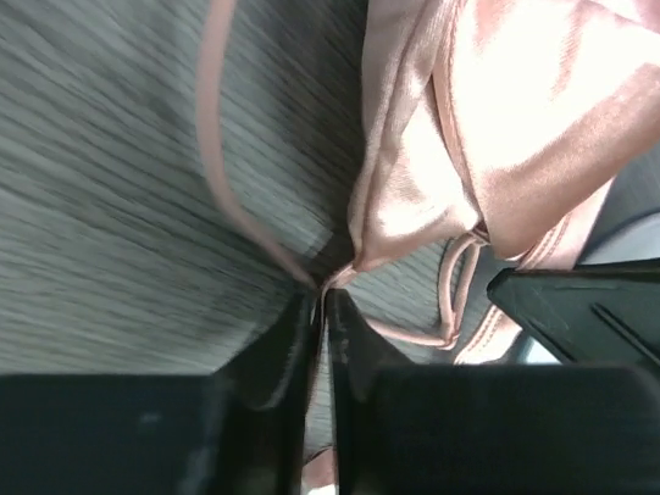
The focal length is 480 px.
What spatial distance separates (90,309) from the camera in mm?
115

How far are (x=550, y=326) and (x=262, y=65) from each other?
141 mm

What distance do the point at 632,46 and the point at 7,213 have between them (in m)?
0.159

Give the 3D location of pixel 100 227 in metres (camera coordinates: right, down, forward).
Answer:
(-0.052, -0.005, 0.109)

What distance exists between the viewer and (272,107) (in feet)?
0.399

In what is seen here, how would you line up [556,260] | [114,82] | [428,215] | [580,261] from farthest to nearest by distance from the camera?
[580,261]
[556,260]
[428,215]
[114,82]

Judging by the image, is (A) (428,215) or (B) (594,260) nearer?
(A) (428,215)

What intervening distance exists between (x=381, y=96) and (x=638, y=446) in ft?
0.341

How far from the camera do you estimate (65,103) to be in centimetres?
9.5

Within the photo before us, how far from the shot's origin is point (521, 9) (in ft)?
0.387

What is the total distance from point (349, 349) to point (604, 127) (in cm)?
10.4

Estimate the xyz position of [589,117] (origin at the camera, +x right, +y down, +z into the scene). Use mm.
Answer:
(74, -37, 134)

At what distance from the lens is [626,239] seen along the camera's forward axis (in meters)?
0.241

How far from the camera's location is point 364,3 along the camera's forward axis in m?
0.125

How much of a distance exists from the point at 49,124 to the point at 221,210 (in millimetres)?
43

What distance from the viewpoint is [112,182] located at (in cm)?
10.7

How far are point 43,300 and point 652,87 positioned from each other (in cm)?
16.9

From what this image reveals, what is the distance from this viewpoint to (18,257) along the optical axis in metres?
0.102

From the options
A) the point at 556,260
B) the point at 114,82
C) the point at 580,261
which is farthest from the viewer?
the point at 580,261

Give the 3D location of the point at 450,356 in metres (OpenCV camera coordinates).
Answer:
(0.054, 0.049, 0.216)

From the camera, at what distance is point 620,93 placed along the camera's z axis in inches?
5.22

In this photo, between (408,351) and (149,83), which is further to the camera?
(408,351)

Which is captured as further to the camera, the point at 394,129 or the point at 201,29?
the point at 394,129
